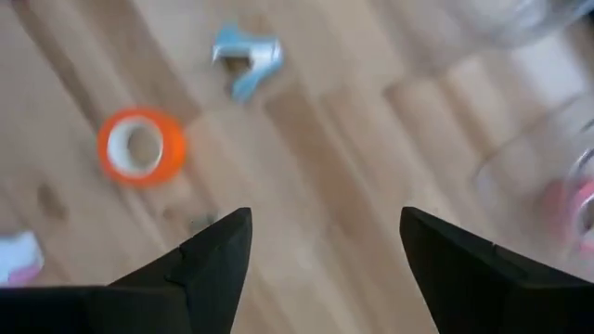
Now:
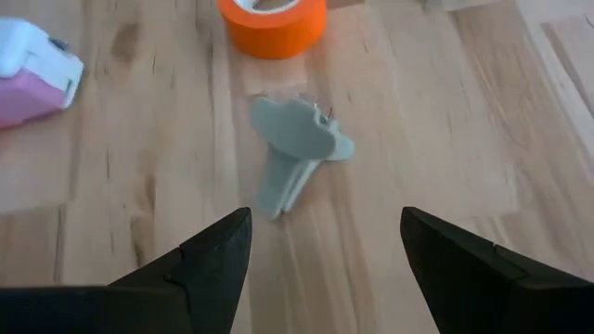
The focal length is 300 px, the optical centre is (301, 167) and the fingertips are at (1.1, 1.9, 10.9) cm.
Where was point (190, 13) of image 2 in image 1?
[86, 165]
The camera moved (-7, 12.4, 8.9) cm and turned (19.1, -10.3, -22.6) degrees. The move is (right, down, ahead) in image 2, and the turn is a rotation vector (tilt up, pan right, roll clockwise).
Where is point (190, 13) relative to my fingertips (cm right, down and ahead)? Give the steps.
Match in image 1: (86, 165)
Lens distortion: small
With the camera's turn undone = (86, 165) rotated by (-19.1, 10.3, 22.6) degrees = (153, 194)
Shift in y = 194 - 13 = 181 px
Pixels from centre = 194 - 167 = 27 px
Depth = (focal length * move down - pixels from centre * move ahead) / shift = (300 * 12.4 - 27 * 8.9) / 181 = (3720 - 240.3) / 181 = 3479.7 / 181 = 19.2 cm
Right of the camera ≈ -7.2 cm
Down from the camera ≈ -10.0 cm
From the fingertips = (right, down, depth) - fingertips = (-7.2, -10.0, 19.2) - (1.1, 1.9, 10.9) = (-8.3, -11.9, 8.3) cm
Would closing now pinch that exact spot? no
